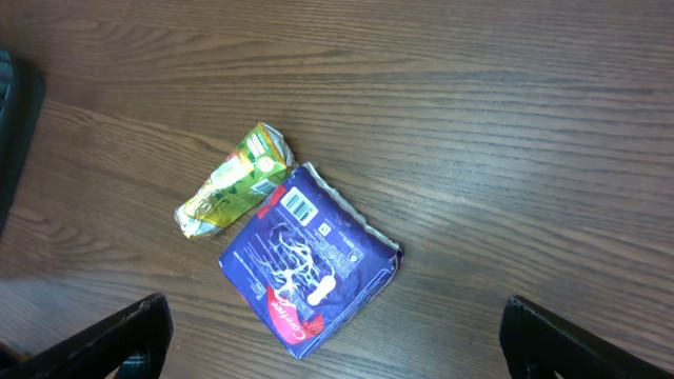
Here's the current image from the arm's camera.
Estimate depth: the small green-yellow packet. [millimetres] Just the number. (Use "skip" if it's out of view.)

318

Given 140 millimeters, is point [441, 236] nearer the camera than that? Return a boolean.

false

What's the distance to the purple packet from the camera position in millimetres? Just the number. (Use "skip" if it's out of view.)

286

